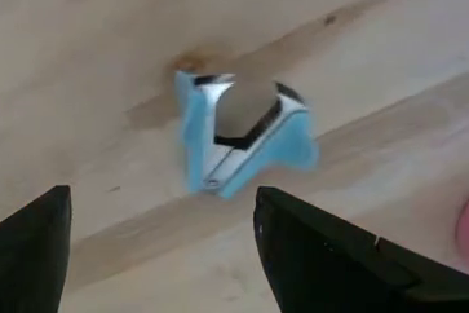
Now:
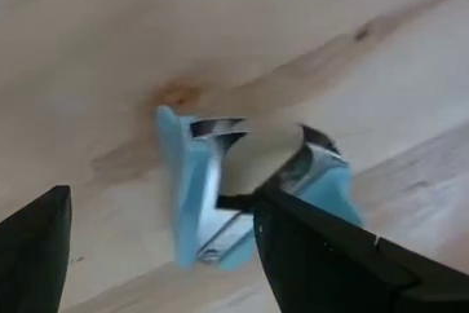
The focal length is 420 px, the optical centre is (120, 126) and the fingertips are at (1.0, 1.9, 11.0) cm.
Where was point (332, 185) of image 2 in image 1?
[297, 125]
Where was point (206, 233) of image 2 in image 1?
[208, 166]
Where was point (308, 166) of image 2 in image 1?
[279, 112]
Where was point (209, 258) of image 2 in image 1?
[212, 187]
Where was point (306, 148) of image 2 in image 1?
[278, 98]
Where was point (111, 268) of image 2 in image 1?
[139, 197]
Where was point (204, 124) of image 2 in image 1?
[203, 80]
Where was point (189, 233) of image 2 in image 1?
[195, 167]
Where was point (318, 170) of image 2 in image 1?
[286, 114]
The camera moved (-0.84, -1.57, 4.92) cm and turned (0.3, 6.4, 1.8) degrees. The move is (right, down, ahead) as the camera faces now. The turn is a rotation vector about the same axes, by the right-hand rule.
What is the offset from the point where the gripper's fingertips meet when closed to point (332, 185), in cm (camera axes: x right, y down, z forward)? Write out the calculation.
Same point in image 1: (297, 125)
Lens distortion: small
Corrected for the turn = (297, 125) rotated by (-0.3, -6.4, -1.8) degrees = (244, 123)
Disparity in x = 244 - 332 = -88 px
Pixels from centre = 244 - 120 = 124 px
Depth = (focal length * move right - pixels from centre * move ahead) / disparity = (420 * (-0.84) - 124 * 4.92) / (-88) = (-352.8 - 610.08) / (-88) = -962.88 / (-88) = 10.9 cm
Right of the camera = (x - centre x) * depth / focal length = (332 - 120) * 10.9 / 420 = 5.5 cm
Down from the camera = (y - centre y) * depth / focal length = (185 - 126) * 10.9 / 420 = 1.5 cm
From the fingertips = (right, down, depth) - fingertips = (5.5, 1.5, 10.9) - (1.0, 1.9, 11.0) = (4.5, -0.4, -0.1) cm
Between the fingers? maybe
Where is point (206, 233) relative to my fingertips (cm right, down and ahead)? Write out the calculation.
Same point in image 1: (208, 166)
Lens distortion: small
Corrected for the turn = (208, 166) rotated by (-0.3, -6.4, -1.8) degrees = (161, 166)
Disparity in y = 166 - 233 = -67 px
Pixels from centre = 166 - 126 = 40 px
Depth = (focal length * move down - pixels from centre * move ahead) / disparity = (420 * (-1.57) - 40 * 4.92) / (-67) = (-659.4 - 196.8) / (-67) = -856.2 / (-67) = 12.8 cm
Right of the camera = (x - centre x) * depth / focal length = (206 - 120) * 12.8 / 420 = 2.6 cm
Down from the camera = (y - centre y) * depth / focal length = (233 - 126) * 12.8 / 420 = 3.3 cm
From the fingertips = (right, down, depth) - fingertips = (2.6, 3.3, 12.8) - (1.0, 1.9, 11.0) = (1.6, 1.4, 1.8) cm
Between the fingers? no
